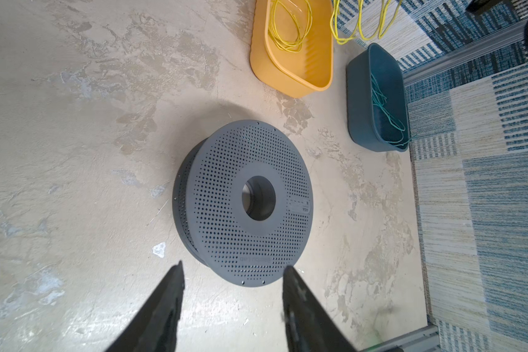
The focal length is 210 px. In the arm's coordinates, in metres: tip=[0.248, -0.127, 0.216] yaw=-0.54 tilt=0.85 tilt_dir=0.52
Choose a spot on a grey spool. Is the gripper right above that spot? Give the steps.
Grey spool: pixel (244, 232)
Going straight down, the gripper lands at: (153, 239)
Offset right in the picture ≈ 0.093 m
Offset up in the picture ≈ 0.008 m
Picture right, in the arm's axes = (cos(yaw), sin(yaw)) = (cos(-0.54), sin(-0.54)) = (0.858, -0.514)
Picture up, in the arm's axes = (-sin(yaw), cos(yaw)) = (0.514, 0.858)
Move = offset right · picture right + offset up · picture up = 0.093 · (0.858, -0.514) + 0.008 · (0.514, 0.858) = (0.084, -0.041) m
Goal = tip + move = (0.248, -0.127) + (0.084, -0.041) = (0.332, -0.168) m
Length of the move = √(0.084² + (-0.041)²) = 0.093 m
Lined up (within 0.02 m)? 0.093 ≥ 0.02, so no
